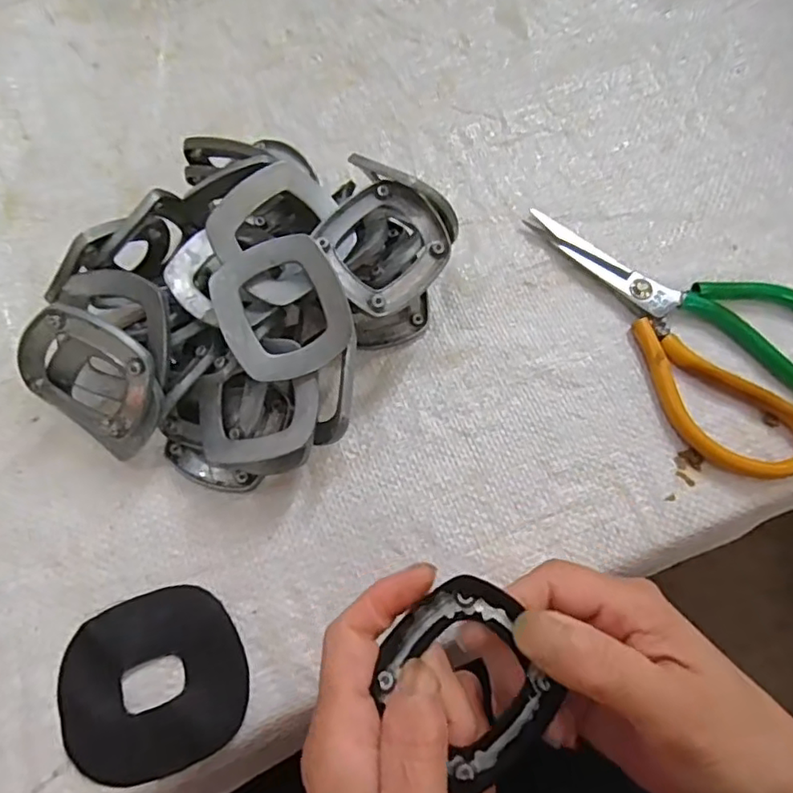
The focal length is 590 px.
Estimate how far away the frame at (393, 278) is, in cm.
28.1
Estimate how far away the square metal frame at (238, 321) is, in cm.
26.8
